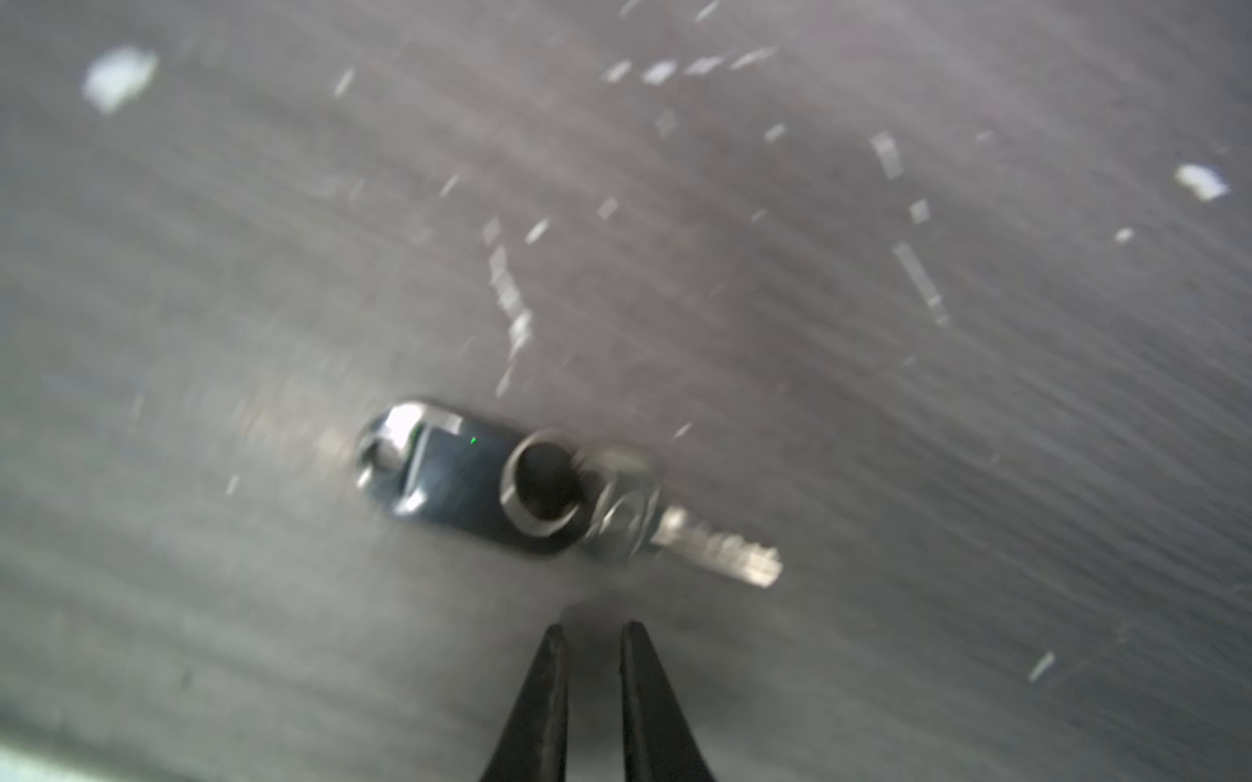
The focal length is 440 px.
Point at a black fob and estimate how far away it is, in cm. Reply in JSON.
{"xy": [474, 481], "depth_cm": 9.1}
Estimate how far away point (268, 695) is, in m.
0.092
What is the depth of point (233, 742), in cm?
9.2
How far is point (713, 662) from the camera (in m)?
0.102
